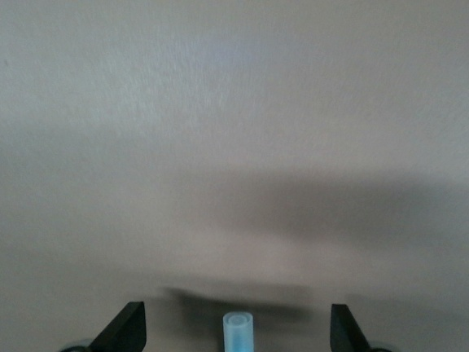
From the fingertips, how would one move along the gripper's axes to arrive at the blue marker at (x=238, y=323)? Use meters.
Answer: left 0.002, down 0.005, back 0.004
